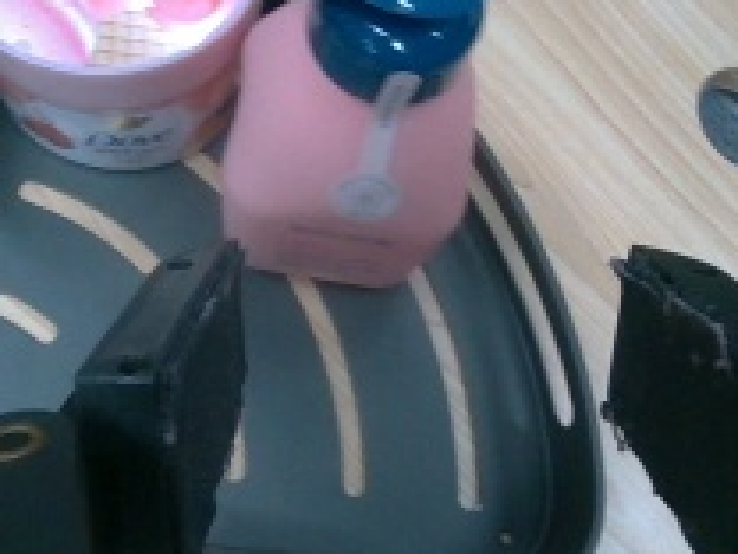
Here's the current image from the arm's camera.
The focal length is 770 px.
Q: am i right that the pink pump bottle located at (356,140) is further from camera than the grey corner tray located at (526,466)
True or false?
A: false
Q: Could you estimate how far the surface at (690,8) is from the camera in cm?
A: 34.3 cm
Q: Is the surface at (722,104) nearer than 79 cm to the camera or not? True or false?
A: true
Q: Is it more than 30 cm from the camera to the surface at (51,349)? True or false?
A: false
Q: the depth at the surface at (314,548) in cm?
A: 25.0 cm
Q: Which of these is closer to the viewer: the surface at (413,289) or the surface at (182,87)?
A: the surface at (182,87)
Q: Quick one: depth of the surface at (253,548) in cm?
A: 24.4 cm
